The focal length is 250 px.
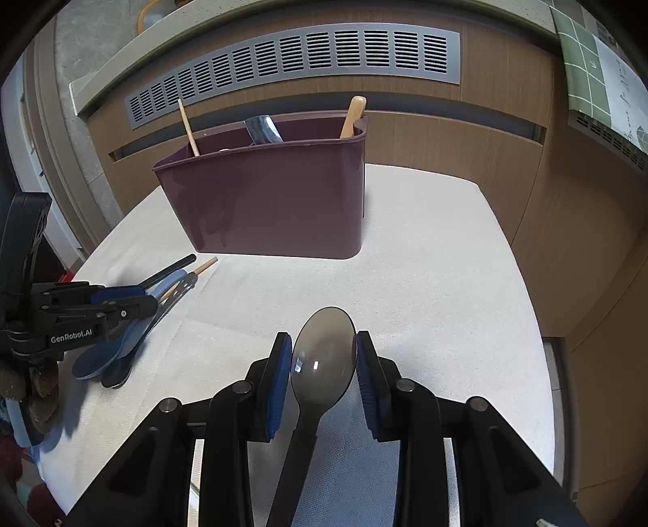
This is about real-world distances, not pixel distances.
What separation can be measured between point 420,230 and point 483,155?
190mm

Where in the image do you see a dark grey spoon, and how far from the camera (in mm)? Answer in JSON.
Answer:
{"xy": [322, 361], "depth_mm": 120}

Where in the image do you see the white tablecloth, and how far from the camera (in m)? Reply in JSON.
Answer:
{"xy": [425, 304], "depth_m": 0.173}

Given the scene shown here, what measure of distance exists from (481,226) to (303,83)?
0.955 ft

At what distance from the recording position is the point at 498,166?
0.895 ft

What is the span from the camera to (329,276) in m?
0.201

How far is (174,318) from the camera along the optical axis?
186 millimetres

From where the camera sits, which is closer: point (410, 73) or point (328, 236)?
point (328, 236)

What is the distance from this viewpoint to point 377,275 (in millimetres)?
197

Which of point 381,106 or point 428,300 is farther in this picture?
point 381,106

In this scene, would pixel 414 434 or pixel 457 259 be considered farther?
pixel 457 259

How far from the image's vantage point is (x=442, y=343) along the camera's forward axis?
0.489 ft

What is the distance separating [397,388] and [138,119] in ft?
1.914

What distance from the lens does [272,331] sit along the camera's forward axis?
6.71 inches

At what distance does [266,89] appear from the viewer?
0.911ft

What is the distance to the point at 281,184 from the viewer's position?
0.545ft

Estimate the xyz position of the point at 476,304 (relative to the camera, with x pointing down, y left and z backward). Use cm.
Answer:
(2.3, -11.9, -16.6)

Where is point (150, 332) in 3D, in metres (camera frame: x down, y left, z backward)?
(0.050, 0.151, -0.176)

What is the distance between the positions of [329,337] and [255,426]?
68 millimetres
